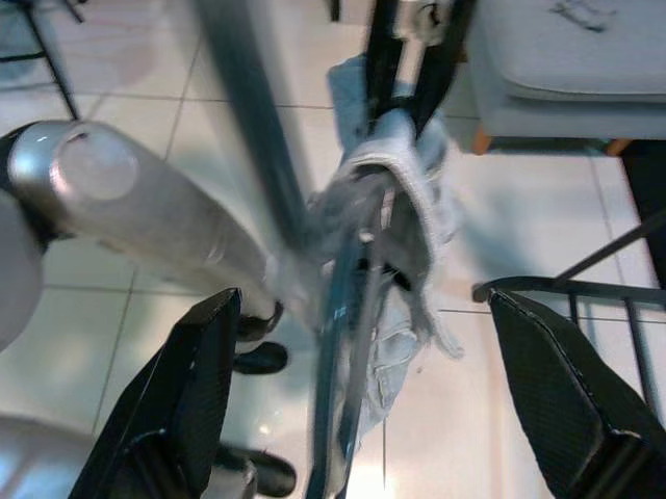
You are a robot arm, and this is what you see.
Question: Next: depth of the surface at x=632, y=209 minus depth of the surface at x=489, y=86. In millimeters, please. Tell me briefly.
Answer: By about 158 millimetres.

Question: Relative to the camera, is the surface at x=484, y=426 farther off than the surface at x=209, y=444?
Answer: yes

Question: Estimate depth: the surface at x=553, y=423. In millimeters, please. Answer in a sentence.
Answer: The surface at x=553, y=423 sits about 81 millimetres away.

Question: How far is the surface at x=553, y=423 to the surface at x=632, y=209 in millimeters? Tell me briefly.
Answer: About 1162 millimetres.

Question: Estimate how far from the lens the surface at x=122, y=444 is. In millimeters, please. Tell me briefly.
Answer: About 66 millimetres from the camera.

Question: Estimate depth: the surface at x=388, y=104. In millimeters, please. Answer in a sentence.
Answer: I'd estimate 212 millimetres.

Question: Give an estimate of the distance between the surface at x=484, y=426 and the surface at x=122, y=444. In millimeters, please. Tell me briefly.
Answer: 844 millimetres or so.

